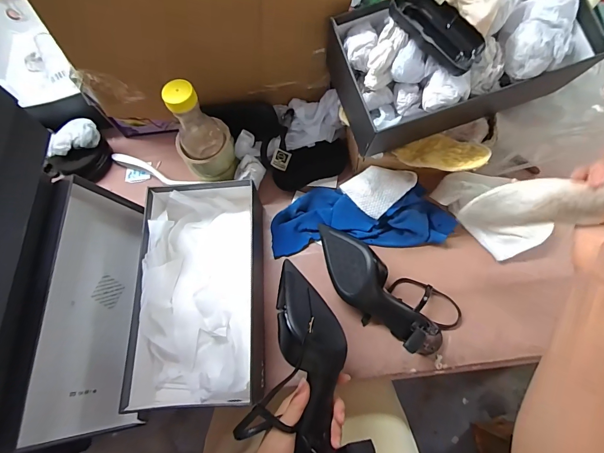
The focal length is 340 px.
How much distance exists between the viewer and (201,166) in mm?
534

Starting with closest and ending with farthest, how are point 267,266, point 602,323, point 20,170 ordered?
1. point 602,323
2. point 20,170
3. point 267,266

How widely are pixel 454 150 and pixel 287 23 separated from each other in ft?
0.916

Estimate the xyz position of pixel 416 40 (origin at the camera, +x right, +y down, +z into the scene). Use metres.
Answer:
(0.125, -0.202, 0.370)

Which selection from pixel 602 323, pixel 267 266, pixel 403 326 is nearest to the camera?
pixel 602 323

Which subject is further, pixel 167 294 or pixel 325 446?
pixel 167 294

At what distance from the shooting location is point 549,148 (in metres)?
0.548

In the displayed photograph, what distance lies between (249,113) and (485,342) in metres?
0.485

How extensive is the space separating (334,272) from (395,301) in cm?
9.3

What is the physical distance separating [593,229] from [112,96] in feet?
2.066

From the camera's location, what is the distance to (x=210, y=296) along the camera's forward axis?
1.580 feet

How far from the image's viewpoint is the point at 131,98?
1.761 feet

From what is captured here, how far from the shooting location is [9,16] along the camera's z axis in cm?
71.3

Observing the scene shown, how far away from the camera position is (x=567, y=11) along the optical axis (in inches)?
13.97

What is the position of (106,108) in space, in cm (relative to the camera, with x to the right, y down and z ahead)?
(-32.0, -19.3, 55.8)

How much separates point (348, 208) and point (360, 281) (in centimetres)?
12.7

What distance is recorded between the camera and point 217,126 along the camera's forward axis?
20.01 inches

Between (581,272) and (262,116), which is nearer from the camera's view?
(581,272)

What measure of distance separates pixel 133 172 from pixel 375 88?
445mm

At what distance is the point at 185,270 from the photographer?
1.744ft

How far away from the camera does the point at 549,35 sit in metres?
0.361

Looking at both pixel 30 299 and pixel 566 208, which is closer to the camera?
pixel 566 208

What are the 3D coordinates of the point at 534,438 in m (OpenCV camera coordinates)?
(0.219, 0.199, 0.320)
